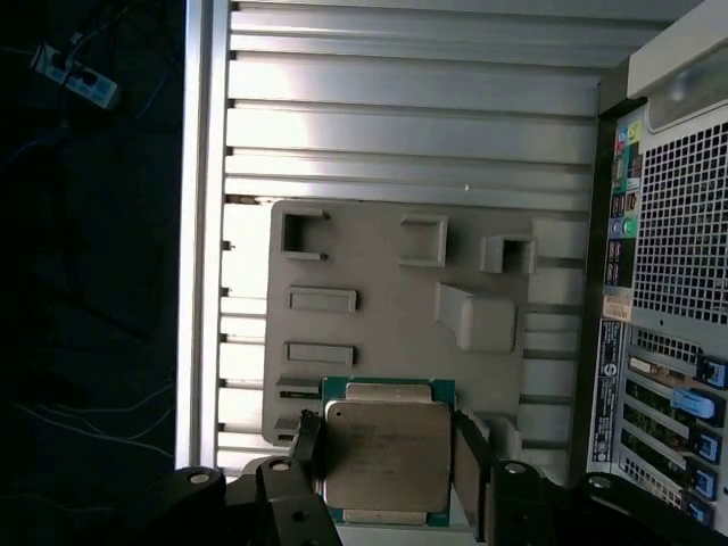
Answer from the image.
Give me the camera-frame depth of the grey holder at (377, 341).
Depth: 38.0 centimeters.
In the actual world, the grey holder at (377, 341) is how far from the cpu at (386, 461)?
roughly 23.4 centimeters
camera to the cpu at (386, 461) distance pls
Looks like 14.6 centimeters.
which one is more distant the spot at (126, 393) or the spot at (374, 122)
My answer is the spot at (126, 393).
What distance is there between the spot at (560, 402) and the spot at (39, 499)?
I'd say 150.6 centimeters.
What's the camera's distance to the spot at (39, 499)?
About 127.8 centimeters from the camera.
